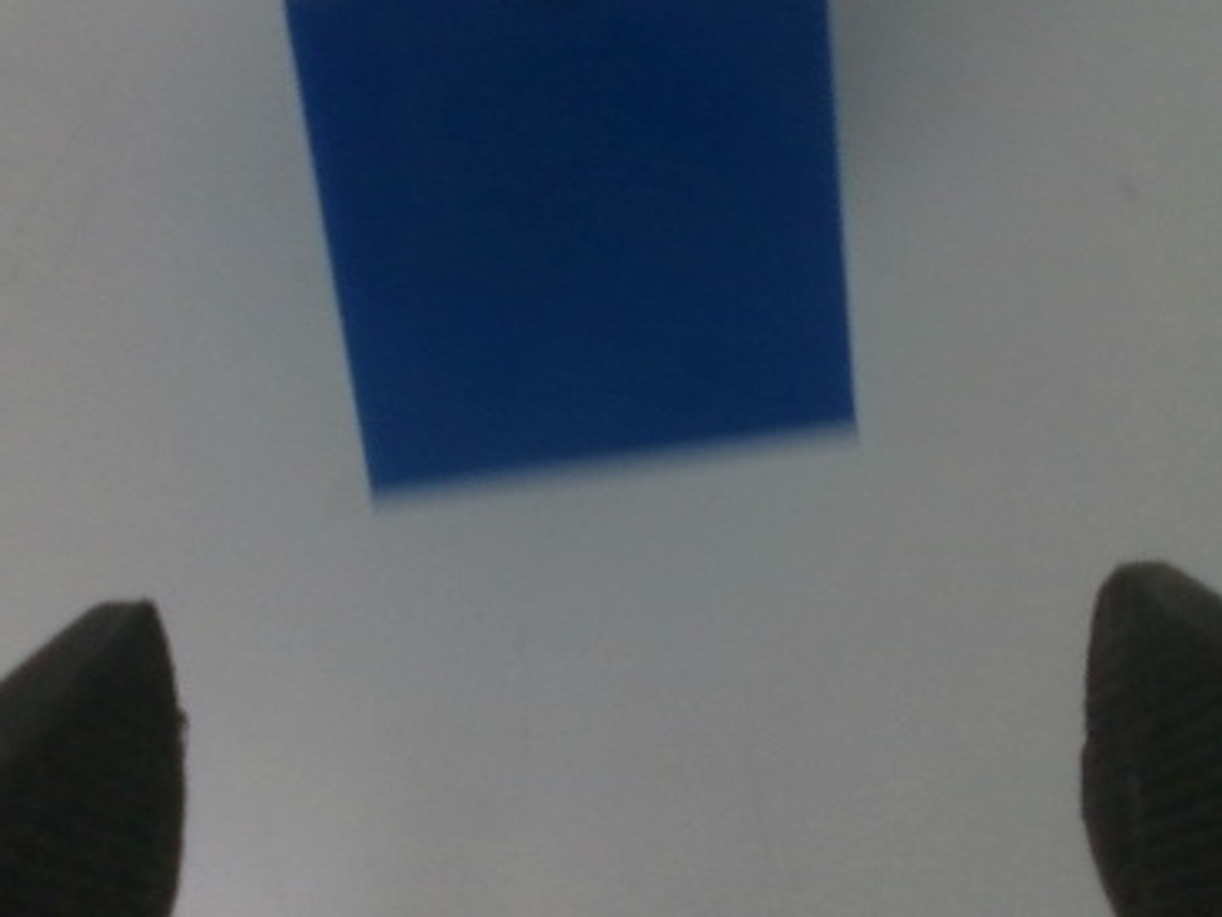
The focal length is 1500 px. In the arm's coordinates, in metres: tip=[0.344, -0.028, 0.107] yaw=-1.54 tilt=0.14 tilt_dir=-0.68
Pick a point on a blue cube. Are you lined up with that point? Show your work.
Blue cube: pixel (566, 71)
Where the gripper would land: (577, 369)
Gap right in the picture ≈ -0.003 m
Gap up in the picture ≈ 0.046 m
Picture right, in the arm's axes = (cos(yaw), sin(yaw)) = (cos(-1.54), sin(-1.54)) = (0.031, -1.000)
Picture up, in the arm's axes = (-sin(yaw), cos(yaw)) = (1.000, 0.031)
Move = gap right × picture right + gap up × picture up = -0.003 × (0.031, -1.000) + 0.046 × (1.000, 0.031) = (0.046, 0.004) m
Target = tip + move = (0.344, -0.028) + (0.046, 0.004) = (0.390, -0.024) m
Distance to move = √(0.046² + 0.004²) = 0.046 m
Lined up (within 0.02 m)? 0.046 ≥ 0.02, so no
